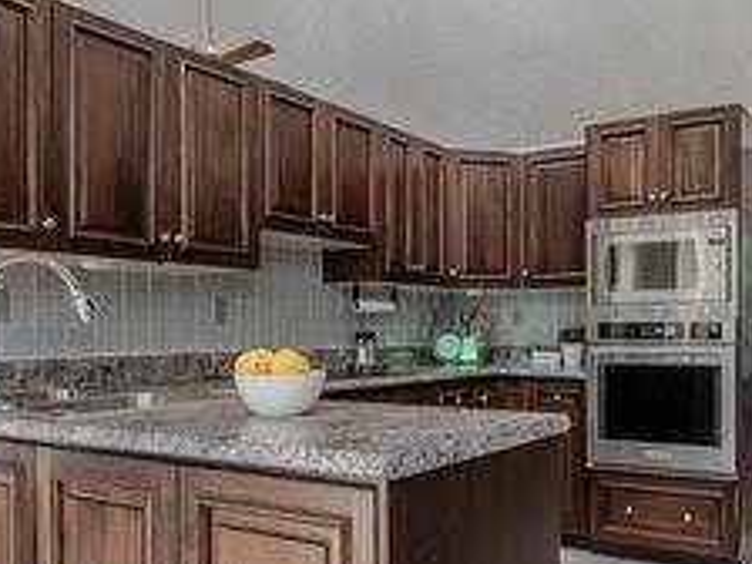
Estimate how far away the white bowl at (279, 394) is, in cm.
176.6
